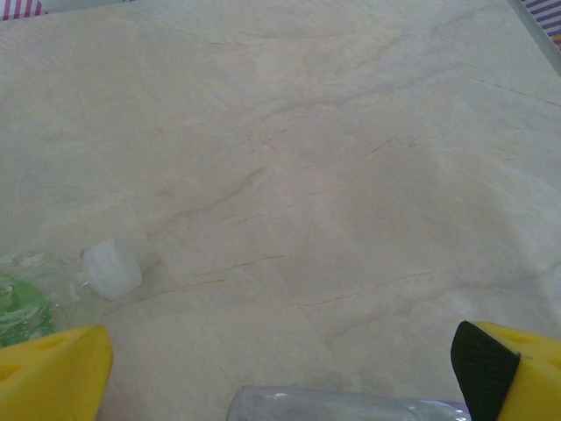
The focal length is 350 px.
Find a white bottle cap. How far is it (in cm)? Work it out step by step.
Pixel: (111, 267)
Edges: (98, 244), (123, 293)
Size in pixels = √((123 − 98)² + (293 − 244)²) = 55 px
Real size ≈ 3.0 cm
Distance from the camera = focal length × real size ÷ size in pixels = 350 × 3.0 ÷ 55 = 19.1 cm
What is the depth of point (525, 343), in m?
0.076
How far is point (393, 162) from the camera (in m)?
0.245
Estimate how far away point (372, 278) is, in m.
0.208
